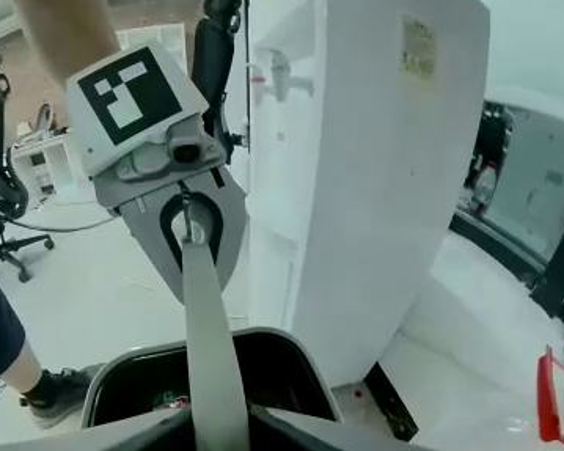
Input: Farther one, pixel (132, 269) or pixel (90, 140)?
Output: Pixel (132, 269).
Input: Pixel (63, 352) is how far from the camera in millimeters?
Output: 493mm.
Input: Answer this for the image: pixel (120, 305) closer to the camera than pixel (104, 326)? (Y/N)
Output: N.
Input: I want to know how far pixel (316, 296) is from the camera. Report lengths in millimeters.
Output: 364mm.
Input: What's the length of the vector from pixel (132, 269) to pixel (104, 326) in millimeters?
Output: 349mm.
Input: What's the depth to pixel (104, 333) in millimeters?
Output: 602mm.
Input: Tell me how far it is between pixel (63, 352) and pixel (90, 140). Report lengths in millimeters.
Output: 834mm.
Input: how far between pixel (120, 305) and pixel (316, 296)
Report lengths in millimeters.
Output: 787mm.
